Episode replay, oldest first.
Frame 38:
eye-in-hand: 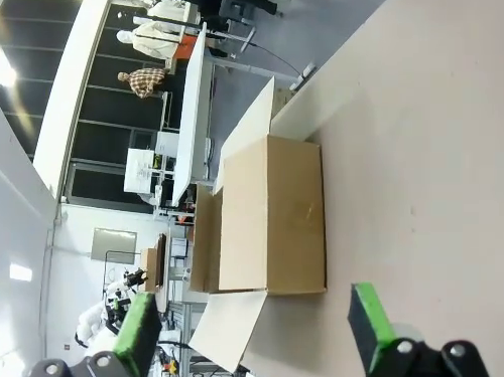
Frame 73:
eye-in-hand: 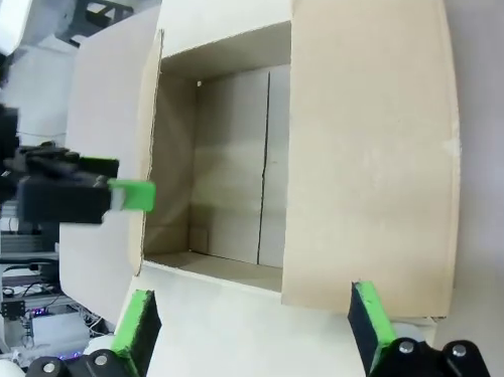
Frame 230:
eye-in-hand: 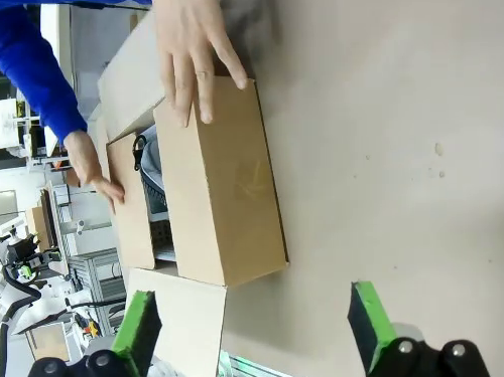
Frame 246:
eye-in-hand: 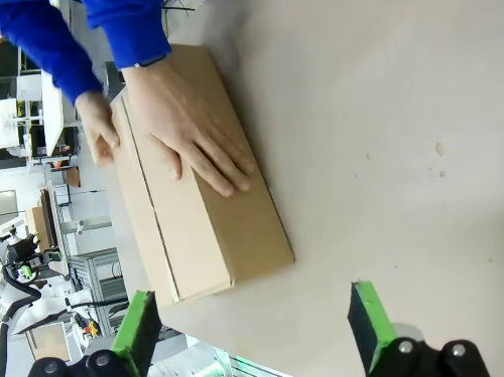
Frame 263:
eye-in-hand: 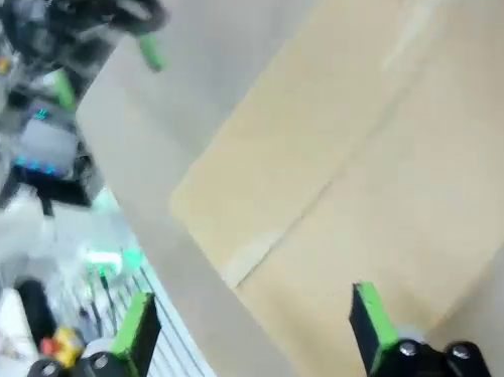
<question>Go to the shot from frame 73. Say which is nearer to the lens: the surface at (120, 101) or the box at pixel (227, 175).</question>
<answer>The box at pixel (227, 175)</answer>
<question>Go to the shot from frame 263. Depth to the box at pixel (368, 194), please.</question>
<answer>25.2 cm</answer>
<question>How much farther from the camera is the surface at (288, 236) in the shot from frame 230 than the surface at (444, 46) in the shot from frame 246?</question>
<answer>19.2 cm</answer>
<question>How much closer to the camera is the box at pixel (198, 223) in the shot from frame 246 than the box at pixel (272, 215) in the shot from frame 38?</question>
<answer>10.6 cm</answer>
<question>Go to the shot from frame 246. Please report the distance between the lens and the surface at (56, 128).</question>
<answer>162.0 cm</answer>
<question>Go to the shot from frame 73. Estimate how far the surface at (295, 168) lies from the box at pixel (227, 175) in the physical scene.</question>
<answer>21.5 cm</answer>
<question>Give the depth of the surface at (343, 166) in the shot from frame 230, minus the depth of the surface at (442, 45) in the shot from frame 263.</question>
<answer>13.7 cm</answer>
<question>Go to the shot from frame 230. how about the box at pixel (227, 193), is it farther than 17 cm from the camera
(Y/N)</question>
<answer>Y</answer>
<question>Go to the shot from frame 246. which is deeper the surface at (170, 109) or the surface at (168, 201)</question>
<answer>The surface at (168, 201)</answer>
